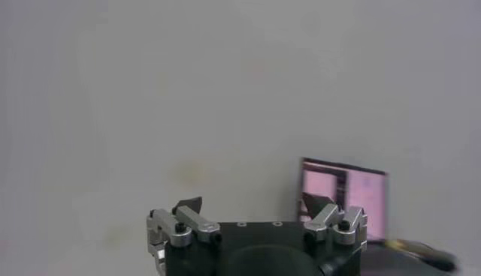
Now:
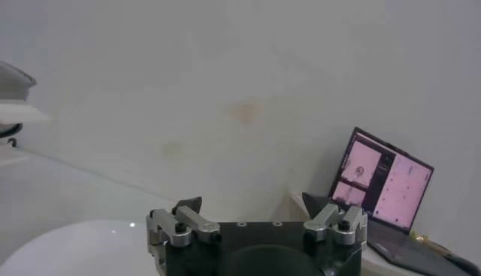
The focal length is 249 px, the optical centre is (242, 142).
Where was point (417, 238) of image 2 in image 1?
[394, 246]
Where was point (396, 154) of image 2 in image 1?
[348, 171]
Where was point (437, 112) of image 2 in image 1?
[373, 119]
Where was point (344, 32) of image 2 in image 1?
[266, 70]
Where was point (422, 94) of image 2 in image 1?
[355, 107]
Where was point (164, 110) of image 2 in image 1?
[100, 195]
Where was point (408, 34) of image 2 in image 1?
[325, 57]
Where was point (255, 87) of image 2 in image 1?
[193, 144]
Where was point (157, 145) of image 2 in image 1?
[100, 235]
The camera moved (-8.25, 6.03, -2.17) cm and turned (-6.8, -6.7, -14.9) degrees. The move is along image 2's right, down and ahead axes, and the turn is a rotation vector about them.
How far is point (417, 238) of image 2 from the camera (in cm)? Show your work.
Match in image 1: (394, 246)
Lens distortion: small
Without the rotation = (394, 246) rotated by (6.8, 6.7, 14.9) degrees = (397, 259)
Disparity in y = 259 − 238 = 21 px
Pixels from centre = 259 − 142 = 117 px
Depth = (focal length × move down − pixels from centre × move ahead) ÷ disparity = (249 × 6.03 − 117 × (-2.17)) ÷ 21 = (1501.47 − (-253.89)) ÷ 21 = 1755.36 ÷ 21 = 83.6 cm
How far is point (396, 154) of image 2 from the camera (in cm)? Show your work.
Match in image 1: (348, 171)
Lens distortion: small
Without the rotation = (348, 171) rotated by (6.8, 6.7, 14.9) degrees = (374, 174)
Disparity in x = 374 − 396 = -22 px
Pixels from centre = 374 − 242 = 132 px
Depth = (focal length × move right − pixels from centre × move ahead) ÷ disparity = (249 × (-8.25) − 132 × (-2.17)) ÷ (-22) = (-2054.25 − (-286.44)) ÷ (-22) = -1767.81 ÷ (-22) = 80.4 cm
